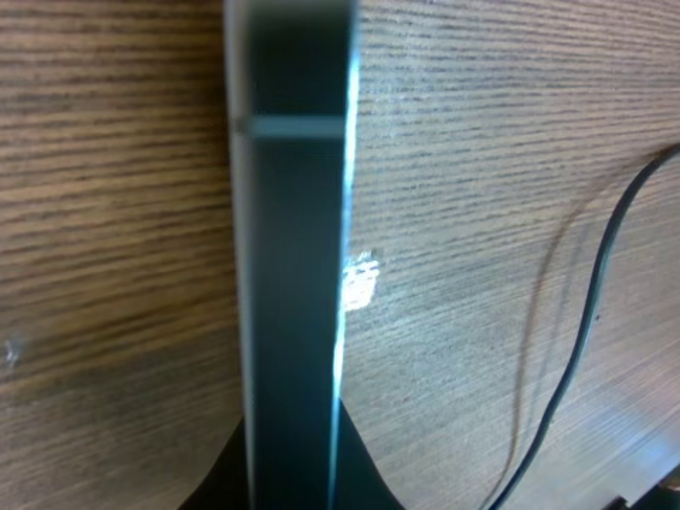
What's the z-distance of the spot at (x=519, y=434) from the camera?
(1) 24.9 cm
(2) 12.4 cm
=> 1
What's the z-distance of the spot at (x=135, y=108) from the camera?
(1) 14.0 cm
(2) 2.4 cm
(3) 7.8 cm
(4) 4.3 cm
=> 3
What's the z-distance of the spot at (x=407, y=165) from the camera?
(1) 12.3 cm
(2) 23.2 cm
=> 1
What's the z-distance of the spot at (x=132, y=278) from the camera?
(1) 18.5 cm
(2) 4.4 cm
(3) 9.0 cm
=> 3
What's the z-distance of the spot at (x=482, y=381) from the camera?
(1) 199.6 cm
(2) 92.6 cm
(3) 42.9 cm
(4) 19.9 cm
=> 4
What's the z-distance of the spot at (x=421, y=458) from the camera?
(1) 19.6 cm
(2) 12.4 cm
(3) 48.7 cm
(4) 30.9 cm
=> 1
